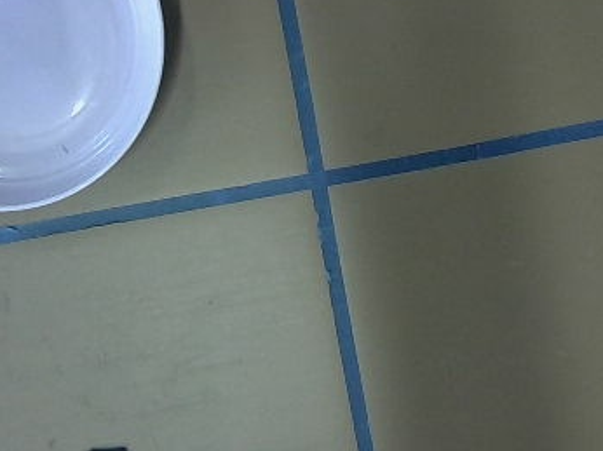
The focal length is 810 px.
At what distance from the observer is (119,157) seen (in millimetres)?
464

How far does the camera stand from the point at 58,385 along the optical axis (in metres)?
0.521

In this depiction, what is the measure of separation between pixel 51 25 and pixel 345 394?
28.9 cm

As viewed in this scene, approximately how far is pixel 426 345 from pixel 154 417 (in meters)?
0.178

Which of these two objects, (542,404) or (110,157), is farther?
(542,404)

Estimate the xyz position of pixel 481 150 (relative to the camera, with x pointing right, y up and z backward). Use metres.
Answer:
(0.109, 0.045, -0.482)

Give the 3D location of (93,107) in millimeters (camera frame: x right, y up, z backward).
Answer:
(-124, 71, -480)

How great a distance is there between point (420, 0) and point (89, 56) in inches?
7.82

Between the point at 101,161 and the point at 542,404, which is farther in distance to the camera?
the point at 542,404

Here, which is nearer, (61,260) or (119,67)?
(119,67)

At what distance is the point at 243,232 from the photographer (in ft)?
1.630

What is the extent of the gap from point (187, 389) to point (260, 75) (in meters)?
0.203

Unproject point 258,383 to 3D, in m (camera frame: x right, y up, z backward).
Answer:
(-0.027, -0.100, -0.517)

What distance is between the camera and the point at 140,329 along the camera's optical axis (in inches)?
20.15

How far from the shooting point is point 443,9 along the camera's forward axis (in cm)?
46.5

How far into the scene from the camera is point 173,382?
20.42 inches

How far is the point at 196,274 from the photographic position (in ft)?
1.651

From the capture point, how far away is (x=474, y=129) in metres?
0.479

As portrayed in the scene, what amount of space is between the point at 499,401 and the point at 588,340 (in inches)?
2.65

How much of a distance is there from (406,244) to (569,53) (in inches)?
5.89

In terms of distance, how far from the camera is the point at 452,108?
1.566 ft
